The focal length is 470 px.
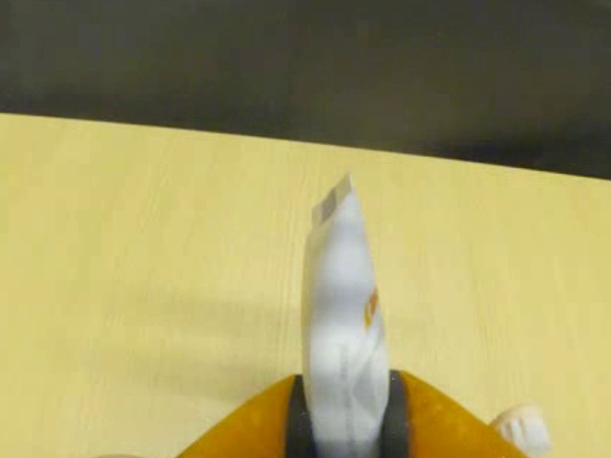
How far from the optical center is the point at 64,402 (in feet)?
0.81

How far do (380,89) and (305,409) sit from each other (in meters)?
0.39

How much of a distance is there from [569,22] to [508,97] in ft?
0.37

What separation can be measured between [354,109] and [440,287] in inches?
9.26

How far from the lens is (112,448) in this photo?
233 mm

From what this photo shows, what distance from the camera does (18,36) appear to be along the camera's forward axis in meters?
0.42

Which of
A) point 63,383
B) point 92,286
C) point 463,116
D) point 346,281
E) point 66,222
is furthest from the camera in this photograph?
point 463,116

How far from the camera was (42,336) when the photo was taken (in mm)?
273

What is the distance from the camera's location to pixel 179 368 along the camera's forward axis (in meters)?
0.28

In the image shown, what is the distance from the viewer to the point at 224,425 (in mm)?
116

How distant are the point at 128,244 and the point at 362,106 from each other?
0.912ft

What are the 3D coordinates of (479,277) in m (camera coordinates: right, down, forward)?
(0.134, 0.045, 0.337)

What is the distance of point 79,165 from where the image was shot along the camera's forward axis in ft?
1.25

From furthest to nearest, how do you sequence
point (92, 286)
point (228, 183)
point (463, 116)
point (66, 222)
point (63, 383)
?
point (463, 116) → point (228, 183) → point (66, 222) → point (92, 286) → point (63, 383)

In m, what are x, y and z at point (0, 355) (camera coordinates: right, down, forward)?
(-0.211, 0.106, 0.257)

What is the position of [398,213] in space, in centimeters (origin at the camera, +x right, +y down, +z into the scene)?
(7.7, -1.4, 37.5)

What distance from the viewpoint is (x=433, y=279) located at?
33.6 centimetres

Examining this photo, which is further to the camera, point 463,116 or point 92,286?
point 463,116

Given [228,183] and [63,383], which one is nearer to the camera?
[63,383]

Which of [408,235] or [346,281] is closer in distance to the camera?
[346,281]

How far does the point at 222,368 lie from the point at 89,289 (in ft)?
0.38

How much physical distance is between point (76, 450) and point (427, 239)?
31.1 cm

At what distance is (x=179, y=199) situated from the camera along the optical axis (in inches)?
14.44
